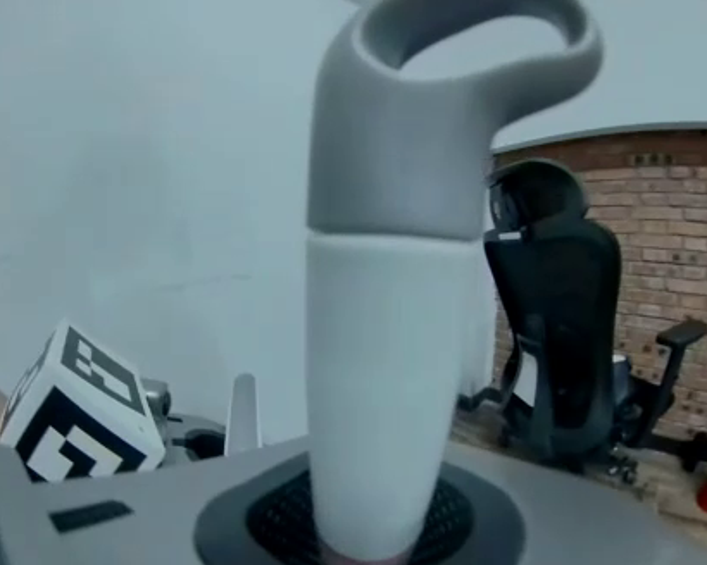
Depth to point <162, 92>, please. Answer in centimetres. 53.1 centimetres
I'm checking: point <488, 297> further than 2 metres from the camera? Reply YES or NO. NO
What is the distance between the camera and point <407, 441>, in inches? 2.3 inches
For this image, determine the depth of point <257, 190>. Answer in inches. 28.4 inches
